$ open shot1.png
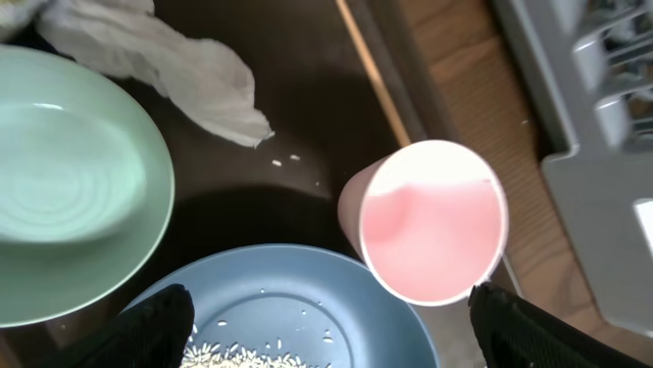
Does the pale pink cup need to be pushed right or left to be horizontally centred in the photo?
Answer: Left.
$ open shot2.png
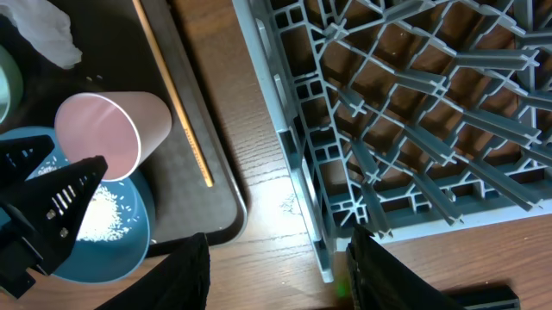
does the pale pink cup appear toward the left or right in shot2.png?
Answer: Left.
